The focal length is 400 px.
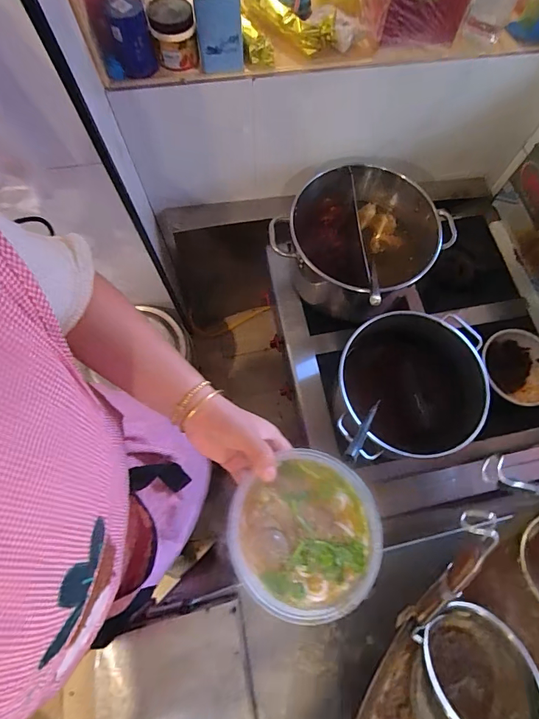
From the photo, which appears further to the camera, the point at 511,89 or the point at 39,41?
the point at 511,89

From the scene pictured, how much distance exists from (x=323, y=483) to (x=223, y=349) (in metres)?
1.078

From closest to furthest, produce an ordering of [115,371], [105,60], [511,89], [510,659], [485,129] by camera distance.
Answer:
[115,371] → [510,659] → [105,60] → [511,89] → [485,129]

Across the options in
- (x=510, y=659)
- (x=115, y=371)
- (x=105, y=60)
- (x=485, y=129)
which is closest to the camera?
(x=115, y=371)

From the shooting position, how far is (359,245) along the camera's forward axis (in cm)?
100.1

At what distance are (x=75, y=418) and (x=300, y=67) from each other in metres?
0.768

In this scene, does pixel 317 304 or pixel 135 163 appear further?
pixel 317 304

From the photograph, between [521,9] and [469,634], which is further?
[521,9]

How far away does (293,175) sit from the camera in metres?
0.995

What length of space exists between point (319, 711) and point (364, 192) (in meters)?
0.969

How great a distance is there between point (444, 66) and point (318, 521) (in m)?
0.880

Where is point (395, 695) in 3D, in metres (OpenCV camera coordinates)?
(0.149, 0.388, 0.499)

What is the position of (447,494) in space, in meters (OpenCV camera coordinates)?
(0.368, 0.271, 0.835)

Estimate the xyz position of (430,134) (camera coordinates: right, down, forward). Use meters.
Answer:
(0.393, -0.550, 0.909)

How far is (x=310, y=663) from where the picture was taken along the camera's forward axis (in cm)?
56.3

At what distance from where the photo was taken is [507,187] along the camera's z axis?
1.040m

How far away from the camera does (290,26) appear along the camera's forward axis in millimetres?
682

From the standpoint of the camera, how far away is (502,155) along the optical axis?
38.88 inches

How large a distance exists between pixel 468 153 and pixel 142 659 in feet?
3.949

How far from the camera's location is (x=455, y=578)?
0.400 metres

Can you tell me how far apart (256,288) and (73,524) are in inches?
39.28

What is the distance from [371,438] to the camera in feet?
2.509

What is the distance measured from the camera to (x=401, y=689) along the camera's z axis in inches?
19.70
